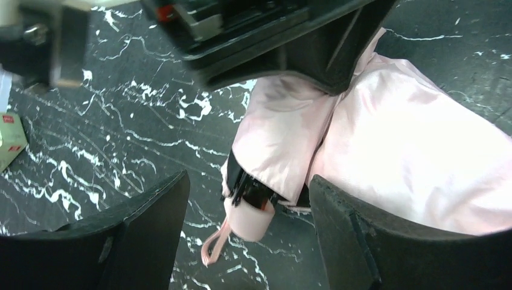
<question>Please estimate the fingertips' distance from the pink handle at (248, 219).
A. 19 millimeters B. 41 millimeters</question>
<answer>B</answer>
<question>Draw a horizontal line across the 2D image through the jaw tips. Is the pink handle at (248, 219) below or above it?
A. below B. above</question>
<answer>A</answer>
